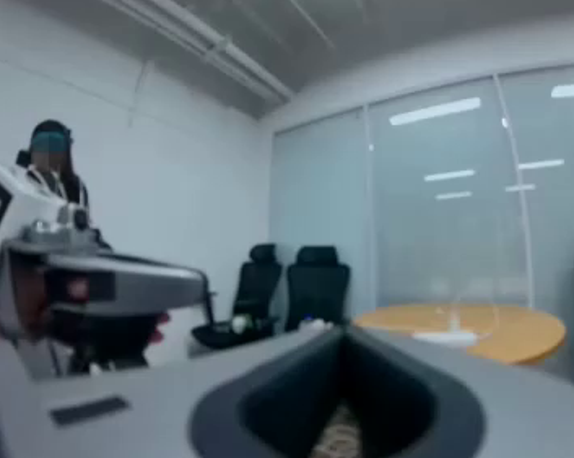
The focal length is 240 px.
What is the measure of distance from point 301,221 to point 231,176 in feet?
2.762

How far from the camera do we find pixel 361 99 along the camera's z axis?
1.918 m

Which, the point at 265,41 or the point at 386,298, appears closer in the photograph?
the point at 386,298

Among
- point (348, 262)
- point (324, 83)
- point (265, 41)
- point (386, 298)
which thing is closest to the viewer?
point (386, 298)

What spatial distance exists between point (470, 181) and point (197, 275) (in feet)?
5.748

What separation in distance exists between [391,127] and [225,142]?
1.596 metres

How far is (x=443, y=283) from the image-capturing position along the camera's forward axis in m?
1.409

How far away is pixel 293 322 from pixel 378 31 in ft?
9.114

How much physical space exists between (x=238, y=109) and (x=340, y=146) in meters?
1.281

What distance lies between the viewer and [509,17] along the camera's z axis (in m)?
1.035

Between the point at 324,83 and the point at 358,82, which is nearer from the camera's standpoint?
the point at 358,82

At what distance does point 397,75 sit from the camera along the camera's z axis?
170.6cm

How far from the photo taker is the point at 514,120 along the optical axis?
3.609 feet

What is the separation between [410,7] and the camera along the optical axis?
1.629 metres

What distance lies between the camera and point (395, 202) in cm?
167.2

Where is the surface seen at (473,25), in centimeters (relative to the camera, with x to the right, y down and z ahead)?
(147.2, -171.7, 125.0)

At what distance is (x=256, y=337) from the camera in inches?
74.75

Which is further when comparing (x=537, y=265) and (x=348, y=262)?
(x=348, y=262)

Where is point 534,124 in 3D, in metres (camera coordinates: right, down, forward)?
(1.592, -0.685, 1.009)

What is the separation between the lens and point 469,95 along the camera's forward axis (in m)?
1.316

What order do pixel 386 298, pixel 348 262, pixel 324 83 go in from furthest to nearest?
1. pixel 324 83
2. pixel 348 262
3. pixel 386 298

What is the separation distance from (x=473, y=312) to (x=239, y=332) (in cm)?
162.2

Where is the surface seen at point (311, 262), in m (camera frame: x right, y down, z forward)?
(0.192, 0.271, 1.969)
